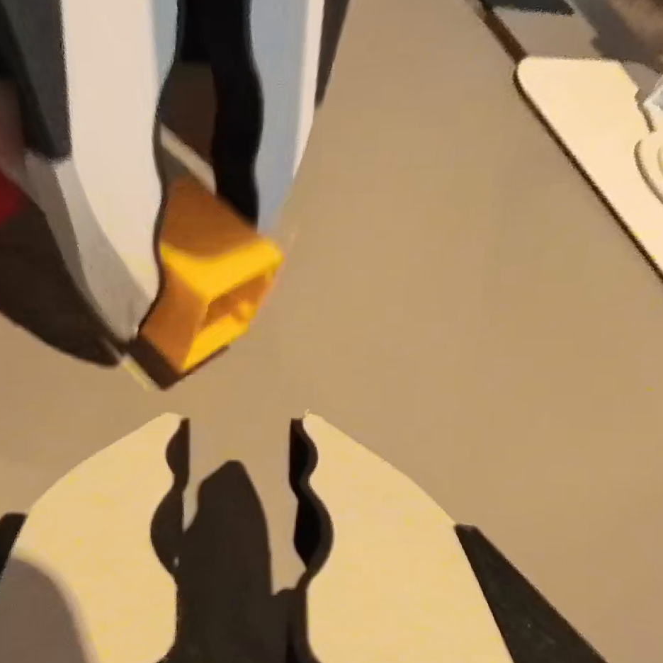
Tell me how far into the scene point column 622, row 42 sits, measured from the camera. Tell me briefly.
Answer: I'd say 20.7 inches.
What depth does the camera see point column 380, row 141 at? Tell me briefly.
Answer: Maybe 12.3 inches.
Can you tell how far point column 101, row 577 is from the camera? Tell me briefly.
Answer: It's 2.8 inches away.
Say the depth of point column 444, row 515. Tell me briefly.
Answer: Close to 3.6 inches.
Point column 327, row 496 is it farther from camera than point column 538, row 637? Write 1 for yes and 0 for no.
Answer: 1
Depth of point column 200, row 0 from the viewer? Tell me briefly.
Answer: Maybe 6.0 inches.
Taking depth into account, what's the distance between point column 622, row 42 and point column 444, row 515? Tell me briefly.
Answer: About 20.7 inches.
Distance of point column 538, row 637 relative to point column 200, row 0? Tell me briefly.
Answer: Around 6.0 inches.
